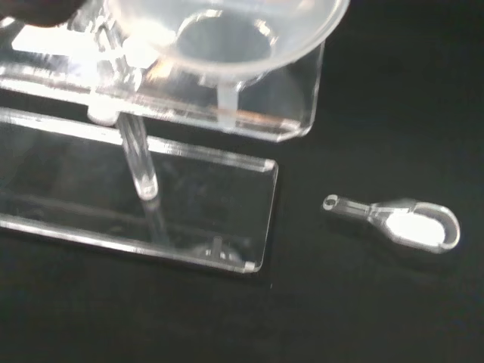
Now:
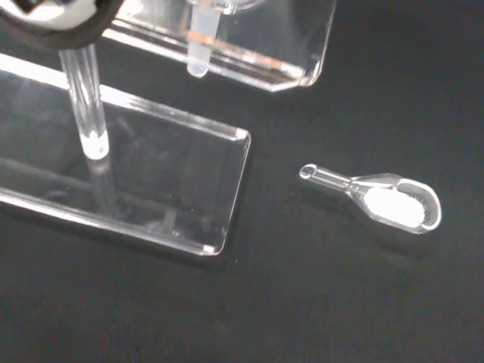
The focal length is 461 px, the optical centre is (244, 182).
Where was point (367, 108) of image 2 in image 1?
[386, 139]
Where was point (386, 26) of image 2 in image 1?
[400, 61]
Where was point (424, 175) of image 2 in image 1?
[443, 197]
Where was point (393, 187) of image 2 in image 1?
[410, 211]
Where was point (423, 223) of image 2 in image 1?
[444, 242]
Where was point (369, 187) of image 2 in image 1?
[389, 213]
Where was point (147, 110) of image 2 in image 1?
[187, 153]
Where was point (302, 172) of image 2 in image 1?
[324, 204]
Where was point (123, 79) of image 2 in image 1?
[166, 130]
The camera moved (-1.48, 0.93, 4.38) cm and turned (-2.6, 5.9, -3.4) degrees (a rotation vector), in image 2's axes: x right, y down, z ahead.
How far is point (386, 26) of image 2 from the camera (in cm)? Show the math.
In image 1: (400, 61)
Lens distortion: small
With the camera's turn undone = (400, 61) rotated by (2.6, -5.9, 3.4) degrees = (358, 50)
Shift in x = 358 - 386 = -28 px
Pixels from centre = 358 - 244 = 114 px
Depth = (focal length * move right - pixels from centre * move ahead) / shift = (461 * (-1.48) - 114 * 4.38) / (-28) = (-682.28 - 499.32) / (-28) = -1181.6 / (-28) = 42.2 cm
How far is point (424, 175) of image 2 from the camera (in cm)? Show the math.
In image 1: (443, 197)
Lens distortion: small
With the camera's turn undone = (443, 197) rotated by (2.6, -5.9, 3.4) degrees = (388, 186)
Shift in x = 388 - 424 = -36 px
Pixels from centre = 388 - 244 = 144 px
Depth = (focal length * move right - pixels from centre * move ahead) / shift = (461 * (-1.48) - 144 * 4.38) / (-36) = (-682.28 - 630.72) / (-36) = -1313 / (-36) = 36.5 cm
